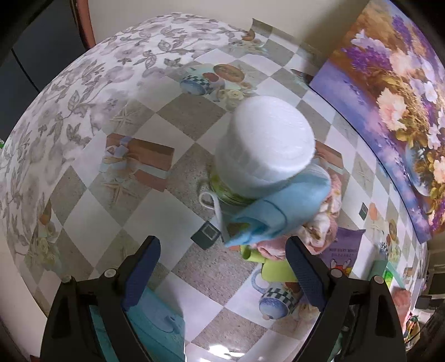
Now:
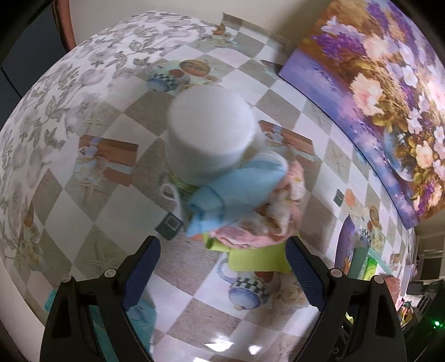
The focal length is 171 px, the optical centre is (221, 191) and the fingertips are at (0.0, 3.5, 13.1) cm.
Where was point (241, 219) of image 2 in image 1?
[289, 232]
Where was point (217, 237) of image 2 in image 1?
[258, 248]
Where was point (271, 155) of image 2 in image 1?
[317, 169]
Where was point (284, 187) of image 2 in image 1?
[325, 200]
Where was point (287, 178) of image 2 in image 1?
[330, 192]
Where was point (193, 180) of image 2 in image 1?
[245, 192]
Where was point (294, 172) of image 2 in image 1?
[334, 186]
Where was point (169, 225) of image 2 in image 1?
[206, 234]
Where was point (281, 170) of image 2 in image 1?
[328, 185]
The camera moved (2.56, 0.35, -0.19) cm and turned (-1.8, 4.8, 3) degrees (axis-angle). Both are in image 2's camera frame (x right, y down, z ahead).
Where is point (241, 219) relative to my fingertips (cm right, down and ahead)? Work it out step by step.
Same point in image 1: (289, 232)
Lens distortion: too large to triangulate
Depth by eye ~ 13.2 cm
Right of the camera = (x - centre x) * depth / focal length = (241 - 221) * 13.2 / 171 = 1.5 cm
Down from the camera = (y - centre y) * depth / focal length = (219 - 191) * 13.2 / 171 = 2.2 cm
From the fingertips = (right, down, depth) - fingertips = (1.5, 2.2, 13.2) - (0.0, 3.5, 13.1) = (1.5, -1.3, 0.1) cm
Would the fingertips close on that exact spot? maybe
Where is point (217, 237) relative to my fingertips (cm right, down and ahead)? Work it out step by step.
Same point in image 1: (258, 248)
Lens distortion: small
With the camera's turn undone = (258, 248) rotated by (1.8, -4.8, -3) degrees = (246, 240)
Shift in x = 246 - 217 = 29 px
Pixels from centre = 246 - 221 = 25 px
Depth = (focal length * move right - pixels from centre * move ahead) / shift = (171 * 2.56 - 25 * (-0.19)) / 29 = (437.76 - (-4.75)) / 29 = 442.51 / 29 = 15.3 cm
Right of the camera = (x - centre x) * depth / focal length = (217 - 221) * 15.3 / 171 = -0.4 cm
Down from the camera = (y - centre y) * depth / focal length = (237 - 191) * 15.3 / 171 = 4.1 cm
From the fingertips = (right, down, depth) - fingertips = (-0.4, 4.1, 15.3) - (0.0, 3.5, 13.1) = (-0.4, 0.6, 2.2) cm
Would the fingertips close on that exact spot? no
